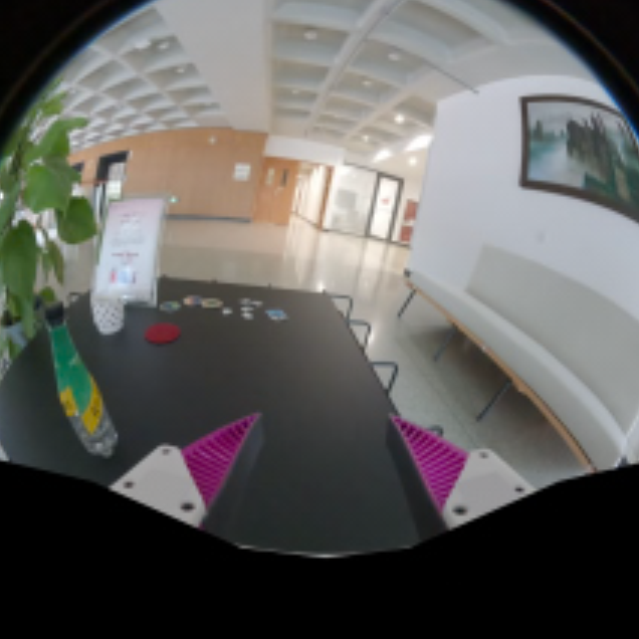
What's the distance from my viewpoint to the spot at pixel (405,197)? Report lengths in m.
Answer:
6.17
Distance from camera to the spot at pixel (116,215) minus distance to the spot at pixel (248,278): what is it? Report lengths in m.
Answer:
-2.04
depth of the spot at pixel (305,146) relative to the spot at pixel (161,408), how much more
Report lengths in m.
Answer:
5.64
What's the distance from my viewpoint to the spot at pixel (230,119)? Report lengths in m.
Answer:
4.68
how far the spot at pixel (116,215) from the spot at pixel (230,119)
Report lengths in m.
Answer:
6.31
